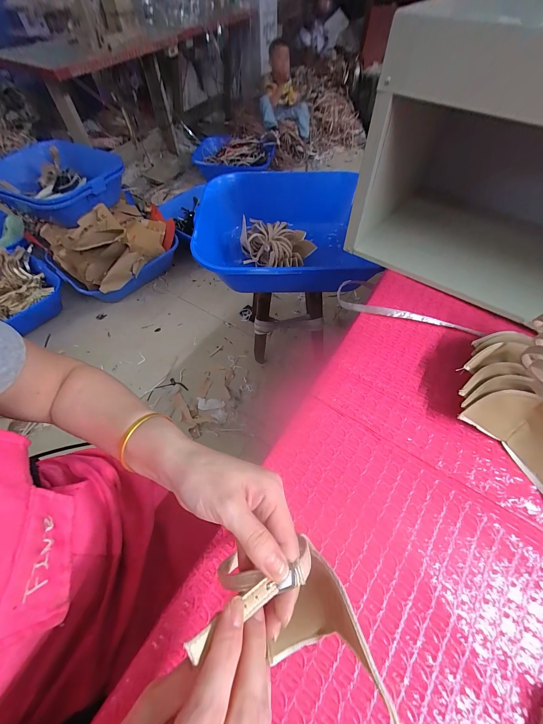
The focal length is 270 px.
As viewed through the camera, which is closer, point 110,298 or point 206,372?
point 206,372

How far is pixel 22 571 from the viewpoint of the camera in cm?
20.5

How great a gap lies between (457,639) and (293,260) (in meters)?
0.866

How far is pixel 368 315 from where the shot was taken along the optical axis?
411mm

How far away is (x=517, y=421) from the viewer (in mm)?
303

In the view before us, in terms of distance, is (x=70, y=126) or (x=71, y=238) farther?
(x=70, y=126)

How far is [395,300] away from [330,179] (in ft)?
2.612

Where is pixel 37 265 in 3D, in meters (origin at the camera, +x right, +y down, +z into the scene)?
(-1.260, -0.518, 1.435)

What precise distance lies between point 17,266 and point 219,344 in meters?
1.169

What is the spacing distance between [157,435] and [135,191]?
255.9 cm

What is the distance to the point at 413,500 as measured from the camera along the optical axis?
11.02 inches

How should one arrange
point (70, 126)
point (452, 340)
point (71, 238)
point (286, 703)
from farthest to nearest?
point (70, 126)
point (71, 238)
point (452, 340)
point (286, 703)

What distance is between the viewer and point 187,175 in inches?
93.62

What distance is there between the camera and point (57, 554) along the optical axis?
0.238 m

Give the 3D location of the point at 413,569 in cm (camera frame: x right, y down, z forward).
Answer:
(13.2, 19.3, 24.9)

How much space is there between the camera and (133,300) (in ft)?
5.036

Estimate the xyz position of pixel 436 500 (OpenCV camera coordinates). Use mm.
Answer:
(172, 145, 279)

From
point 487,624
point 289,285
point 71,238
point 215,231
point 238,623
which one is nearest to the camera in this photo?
point 238,623

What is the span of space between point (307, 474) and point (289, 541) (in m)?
0.125

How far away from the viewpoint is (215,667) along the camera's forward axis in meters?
0.126

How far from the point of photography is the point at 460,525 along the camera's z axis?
0.878ft

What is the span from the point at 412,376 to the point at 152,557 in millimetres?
408
